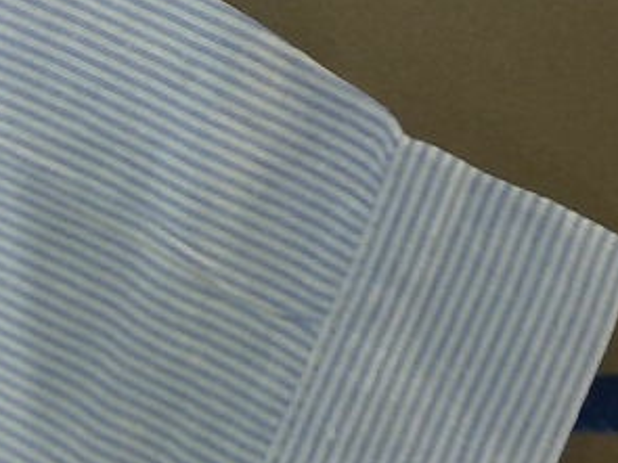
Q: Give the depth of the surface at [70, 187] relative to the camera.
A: 17.5 centimeters
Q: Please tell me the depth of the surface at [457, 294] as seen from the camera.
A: 16.7 centimeters
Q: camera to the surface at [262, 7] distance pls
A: 16.8 centimeters
